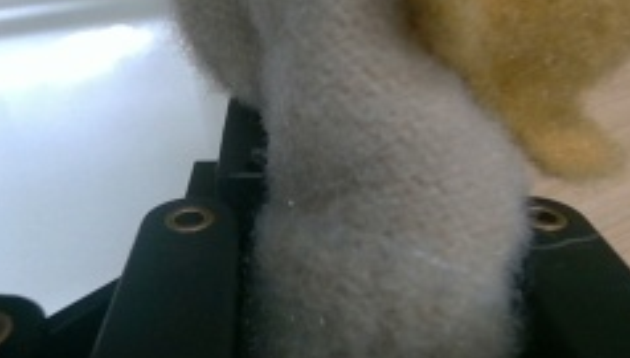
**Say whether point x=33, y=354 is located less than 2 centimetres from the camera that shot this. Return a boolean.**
false

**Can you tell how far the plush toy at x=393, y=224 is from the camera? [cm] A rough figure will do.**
7

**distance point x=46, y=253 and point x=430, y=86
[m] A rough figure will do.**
0.22

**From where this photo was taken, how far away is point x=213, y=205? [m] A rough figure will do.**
0.08

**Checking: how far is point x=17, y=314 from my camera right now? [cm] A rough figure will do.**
6

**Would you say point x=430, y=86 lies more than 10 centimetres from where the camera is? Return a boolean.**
false

